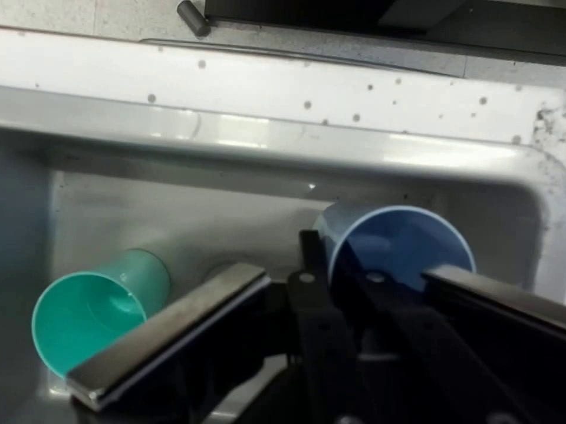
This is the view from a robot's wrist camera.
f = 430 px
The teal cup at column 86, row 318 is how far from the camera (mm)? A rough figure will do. 198
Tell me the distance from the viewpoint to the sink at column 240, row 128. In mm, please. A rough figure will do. 168
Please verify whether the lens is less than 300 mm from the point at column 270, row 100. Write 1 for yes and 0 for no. 1
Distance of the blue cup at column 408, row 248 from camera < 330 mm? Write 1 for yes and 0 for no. 1
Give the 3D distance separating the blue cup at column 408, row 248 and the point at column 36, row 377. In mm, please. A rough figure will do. 210
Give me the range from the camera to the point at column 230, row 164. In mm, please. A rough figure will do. 233
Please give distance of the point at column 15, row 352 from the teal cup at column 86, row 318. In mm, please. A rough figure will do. 53
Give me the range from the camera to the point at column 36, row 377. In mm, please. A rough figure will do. 232
